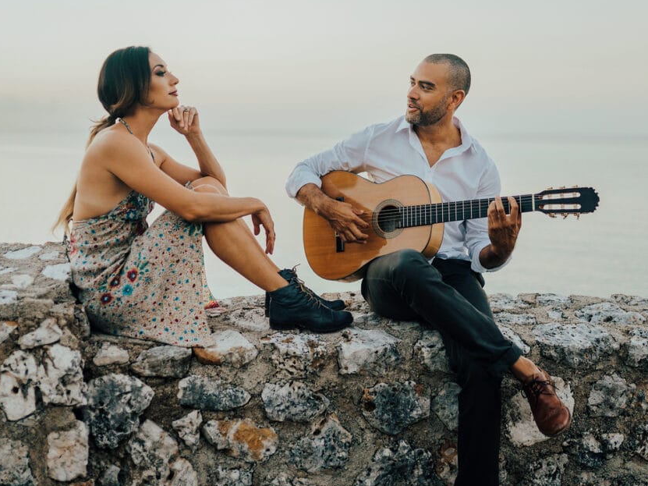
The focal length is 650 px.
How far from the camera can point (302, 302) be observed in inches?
110

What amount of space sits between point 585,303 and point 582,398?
0.84 m

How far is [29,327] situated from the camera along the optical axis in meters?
2.30

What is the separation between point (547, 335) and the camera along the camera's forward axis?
9.53 feet

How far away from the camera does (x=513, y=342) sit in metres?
2.61

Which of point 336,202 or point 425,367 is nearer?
point 425,367

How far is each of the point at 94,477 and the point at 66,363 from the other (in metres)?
0.46

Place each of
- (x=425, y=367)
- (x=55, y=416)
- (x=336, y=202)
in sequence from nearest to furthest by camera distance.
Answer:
1. (x=55, y=416)
2. (x=425, y=367)
3. (x=336, y=202)

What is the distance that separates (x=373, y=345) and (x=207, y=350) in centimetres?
68

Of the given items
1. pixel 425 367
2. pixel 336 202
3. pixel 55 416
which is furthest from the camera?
pixel 336 202

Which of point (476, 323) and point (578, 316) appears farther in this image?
point (578, 316)

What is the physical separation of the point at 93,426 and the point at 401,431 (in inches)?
48.3

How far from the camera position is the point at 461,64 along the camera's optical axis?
3.37 metres

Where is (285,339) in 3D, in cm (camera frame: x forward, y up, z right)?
(268, -40, -16)

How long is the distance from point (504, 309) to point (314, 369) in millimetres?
1214

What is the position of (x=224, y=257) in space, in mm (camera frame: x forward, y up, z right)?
(2692, -61, -415)

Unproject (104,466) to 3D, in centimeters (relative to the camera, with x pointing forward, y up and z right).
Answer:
(245, -85, -83)

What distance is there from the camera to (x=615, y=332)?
2.94 metres

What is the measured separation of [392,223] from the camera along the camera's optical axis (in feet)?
10.4

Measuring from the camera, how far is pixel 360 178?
3.34m

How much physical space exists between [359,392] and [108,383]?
100 cm

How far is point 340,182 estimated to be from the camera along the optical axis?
11.1 ft

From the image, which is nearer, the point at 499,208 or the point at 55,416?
the point at 55,416
